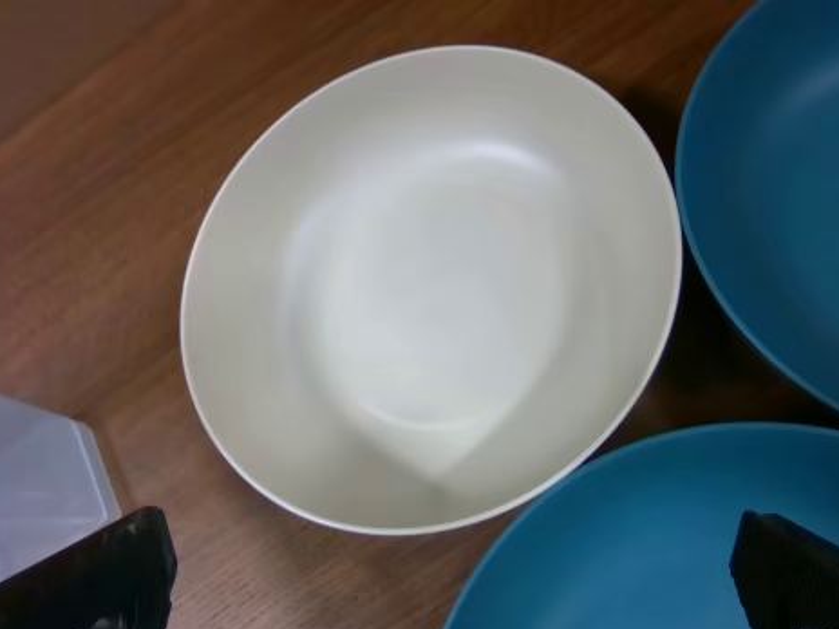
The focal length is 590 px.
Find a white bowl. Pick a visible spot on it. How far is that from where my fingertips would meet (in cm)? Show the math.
Where the fingertips would meet: pixel (467, 538), depth ≈ 9.5 cm
White bowl: pixel (434, 264), depth ≈ 27.7 cm
Forward = object depth − fingertip depth = 27.7 − 9.5 = 18.2 cm
Right of the fingertips ≈ -1.6 cm
Down from the fingertips ≈ -6.2 cm
Total distance = √(forward² + right² + down²) = √(18.2² + (-1.6)² + (-6.2)²) = 19.3 cm
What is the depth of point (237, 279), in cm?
26.7
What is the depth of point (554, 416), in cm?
23.2
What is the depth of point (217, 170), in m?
0.337
